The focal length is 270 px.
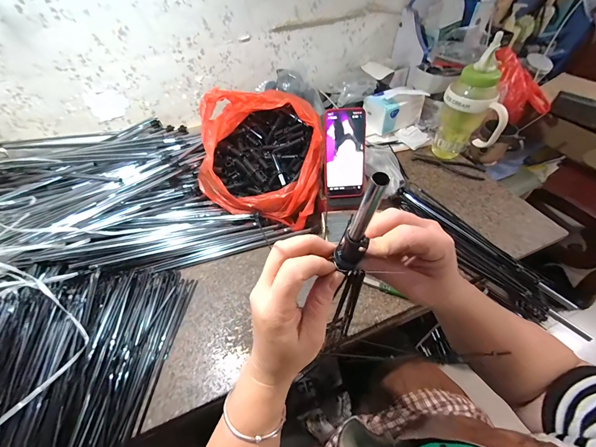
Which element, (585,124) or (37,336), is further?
(585,124)

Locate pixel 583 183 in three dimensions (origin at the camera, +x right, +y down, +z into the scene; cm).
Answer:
(111.2, -15.5, 104.9)

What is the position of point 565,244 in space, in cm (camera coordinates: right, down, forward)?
(123.2, 9.5, 123.8)

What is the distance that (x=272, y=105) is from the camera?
0.558 meters

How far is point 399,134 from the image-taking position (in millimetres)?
769

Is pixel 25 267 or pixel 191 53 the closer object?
pixel 25 267

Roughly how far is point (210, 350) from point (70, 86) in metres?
0.641

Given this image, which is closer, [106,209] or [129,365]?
[129,365]

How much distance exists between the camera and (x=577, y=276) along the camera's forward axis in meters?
1.265

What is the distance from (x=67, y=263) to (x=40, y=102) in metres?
0.389

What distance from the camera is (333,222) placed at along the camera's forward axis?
55.3 cm

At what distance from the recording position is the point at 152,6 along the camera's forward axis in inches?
21.76

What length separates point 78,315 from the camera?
40.9 centimetres

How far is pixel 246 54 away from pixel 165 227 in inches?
18.90

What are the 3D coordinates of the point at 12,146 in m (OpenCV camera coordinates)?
(-0.637, -0.172, 0.602)

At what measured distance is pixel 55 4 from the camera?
0.497 m

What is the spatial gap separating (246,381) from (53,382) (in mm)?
328

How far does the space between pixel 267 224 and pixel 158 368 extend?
30.2 cm

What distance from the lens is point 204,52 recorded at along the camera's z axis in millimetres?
648

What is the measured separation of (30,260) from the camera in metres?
0.439

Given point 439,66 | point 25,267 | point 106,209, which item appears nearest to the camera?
point 25,267

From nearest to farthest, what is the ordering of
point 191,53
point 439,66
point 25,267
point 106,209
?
point 25,267, point 106,209, point 191,53, point 439,66

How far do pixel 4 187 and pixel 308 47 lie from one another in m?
0.805
